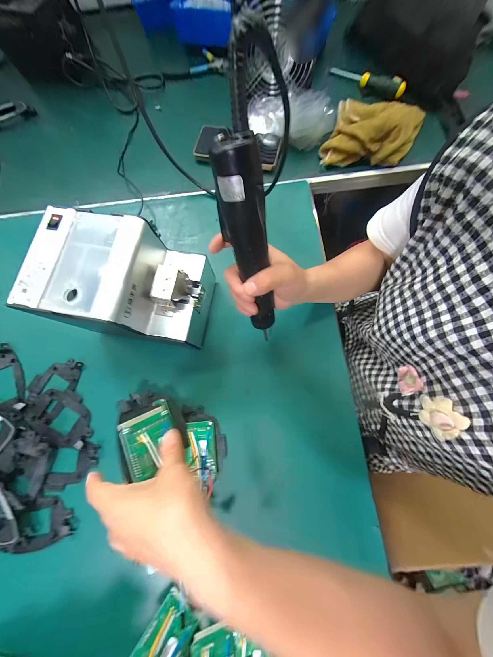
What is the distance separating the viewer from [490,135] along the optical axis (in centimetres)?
17.2

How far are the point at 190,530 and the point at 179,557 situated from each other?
0.015m

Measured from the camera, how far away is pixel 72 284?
0.234 m

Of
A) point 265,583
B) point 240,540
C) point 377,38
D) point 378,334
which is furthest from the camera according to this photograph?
point 377,38

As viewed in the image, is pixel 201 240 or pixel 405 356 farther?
pixel 201 240

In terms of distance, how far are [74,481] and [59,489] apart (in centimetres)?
2.6

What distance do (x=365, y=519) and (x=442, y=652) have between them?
16.2 centimetres

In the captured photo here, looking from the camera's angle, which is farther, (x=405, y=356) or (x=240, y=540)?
(x=405, y=356)

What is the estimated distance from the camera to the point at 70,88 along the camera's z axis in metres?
0.510

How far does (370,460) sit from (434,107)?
0.706m

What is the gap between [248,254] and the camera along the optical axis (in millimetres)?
233

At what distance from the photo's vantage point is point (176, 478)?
0.614 feet

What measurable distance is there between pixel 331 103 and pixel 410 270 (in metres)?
0.371

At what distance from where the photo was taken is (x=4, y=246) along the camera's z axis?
1.401 feet

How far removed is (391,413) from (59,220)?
45.4cm

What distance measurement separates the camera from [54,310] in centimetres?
22.8

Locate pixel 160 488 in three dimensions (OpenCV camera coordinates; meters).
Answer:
(-0.070, 0.130, 0.180)

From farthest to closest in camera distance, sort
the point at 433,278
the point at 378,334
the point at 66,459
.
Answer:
the point at 66,459 > the point at 378,334 > the point at 433,278

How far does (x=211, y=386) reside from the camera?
33.6 centimetres

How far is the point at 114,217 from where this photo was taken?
0.242 metres

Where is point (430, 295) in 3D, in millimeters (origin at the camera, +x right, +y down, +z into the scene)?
(179, -33, 215)

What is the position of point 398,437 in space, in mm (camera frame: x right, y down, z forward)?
(197, 141, 285)

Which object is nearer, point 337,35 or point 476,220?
point 476,220
